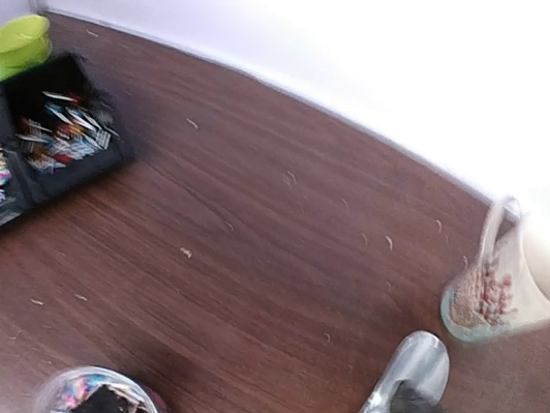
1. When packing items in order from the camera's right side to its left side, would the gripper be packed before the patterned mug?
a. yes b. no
b. no
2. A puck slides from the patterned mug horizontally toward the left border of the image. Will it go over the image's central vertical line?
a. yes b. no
a. yes
